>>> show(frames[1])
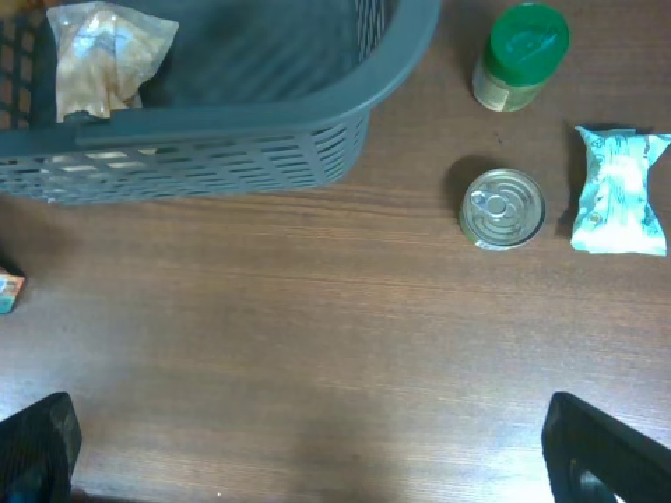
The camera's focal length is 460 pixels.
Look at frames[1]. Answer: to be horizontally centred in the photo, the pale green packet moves left.
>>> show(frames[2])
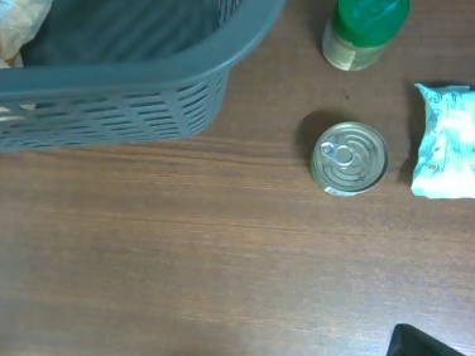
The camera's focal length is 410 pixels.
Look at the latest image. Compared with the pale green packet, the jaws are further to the left in the image.
